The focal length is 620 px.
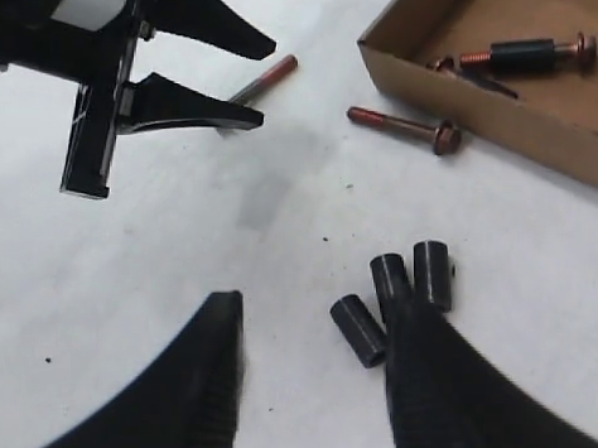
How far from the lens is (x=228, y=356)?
0.317 feet

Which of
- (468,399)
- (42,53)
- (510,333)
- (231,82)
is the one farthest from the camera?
(231,82)

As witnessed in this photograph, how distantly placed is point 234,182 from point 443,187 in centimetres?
13.3

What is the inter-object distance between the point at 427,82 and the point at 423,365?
0.265 m

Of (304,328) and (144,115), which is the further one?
(304,328)

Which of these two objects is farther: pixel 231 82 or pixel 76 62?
pixel 231 82

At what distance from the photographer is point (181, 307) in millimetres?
365

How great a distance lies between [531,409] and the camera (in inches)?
3.20

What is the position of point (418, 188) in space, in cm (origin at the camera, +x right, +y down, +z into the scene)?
(6.7, -2.0, 34.6)

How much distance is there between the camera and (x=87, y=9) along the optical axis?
21.6 cm

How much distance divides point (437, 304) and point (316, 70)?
0.617 feet

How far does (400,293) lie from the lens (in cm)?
31.3

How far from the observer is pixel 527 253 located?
1.019ft

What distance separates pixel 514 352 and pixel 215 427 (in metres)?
0.243

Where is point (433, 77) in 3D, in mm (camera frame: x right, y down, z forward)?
(72, -78, 322)

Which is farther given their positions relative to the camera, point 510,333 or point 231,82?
point 231,82

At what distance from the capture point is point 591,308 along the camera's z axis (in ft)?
0.950

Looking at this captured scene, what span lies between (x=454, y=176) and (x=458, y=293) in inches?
2.69

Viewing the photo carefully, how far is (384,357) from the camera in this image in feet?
0.335

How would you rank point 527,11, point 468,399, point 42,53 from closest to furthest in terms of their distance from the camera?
1. point 468,399
2. point 42,53
3. point 527,11

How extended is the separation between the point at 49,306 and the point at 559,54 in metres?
0.341

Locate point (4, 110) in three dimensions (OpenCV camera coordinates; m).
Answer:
(-0.239, -0.093, 0.501)

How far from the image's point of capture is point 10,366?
38.6cm
